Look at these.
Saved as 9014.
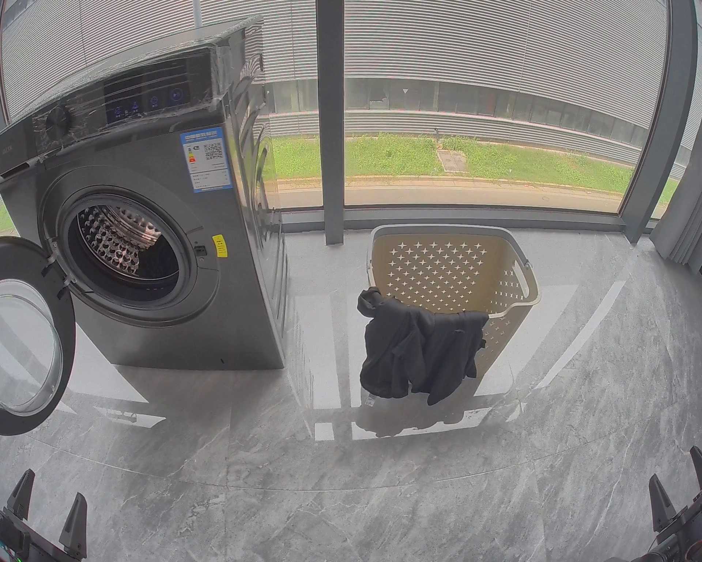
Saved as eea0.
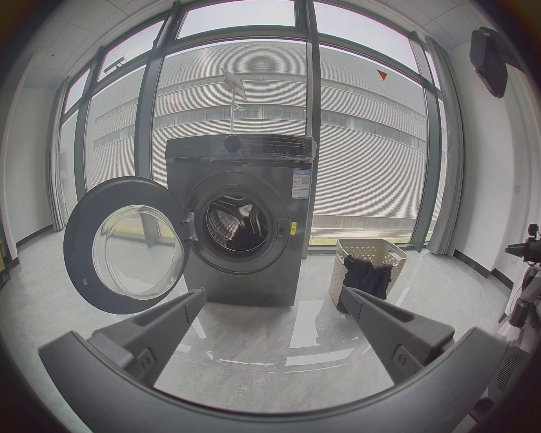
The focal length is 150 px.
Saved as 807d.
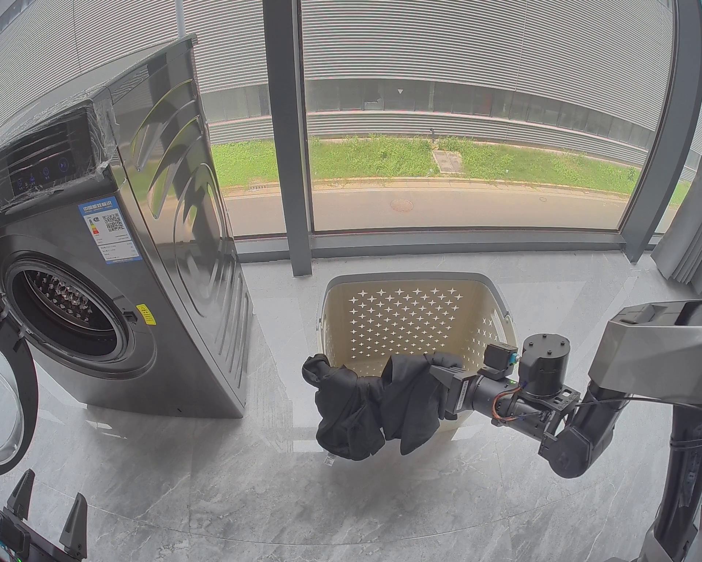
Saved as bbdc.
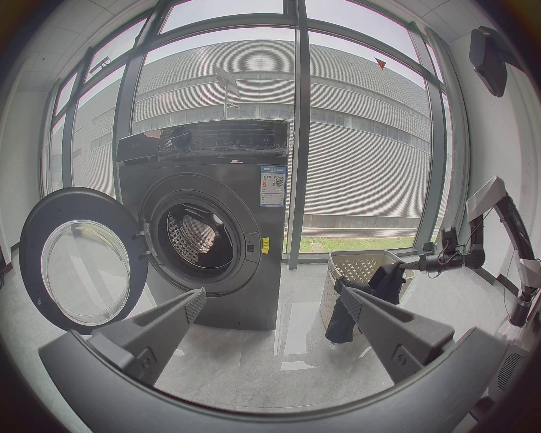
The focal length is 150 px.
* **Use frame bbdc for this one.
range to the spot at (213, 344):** 497 mm
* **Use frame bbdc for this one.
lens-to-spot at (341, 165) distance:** 983 mm
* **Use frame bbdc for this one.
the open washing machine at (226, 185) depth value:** 389 mm
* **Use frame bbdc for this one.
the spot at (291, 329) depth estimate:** 599 mm
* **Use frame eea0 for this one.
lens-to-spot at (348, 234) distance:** 1325 mm
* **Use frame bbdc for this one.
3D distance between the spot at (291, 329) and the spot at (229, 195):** 676 mm
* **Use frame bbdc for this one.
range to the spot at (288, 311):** 708 mm
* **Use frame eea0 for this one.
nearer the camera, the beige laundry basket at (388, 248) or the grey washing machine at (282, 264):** the grey washing machine
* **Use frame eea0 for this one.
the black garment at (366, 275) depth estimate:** 547 mm
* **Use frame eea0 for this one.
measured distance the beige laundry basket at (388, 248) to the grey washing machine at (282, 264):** 691 mm
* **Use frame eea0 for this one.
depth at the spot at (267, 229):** 628 mm
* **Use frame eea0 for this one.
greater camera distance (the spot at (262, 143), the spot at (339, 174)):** the spot at (339, 174)
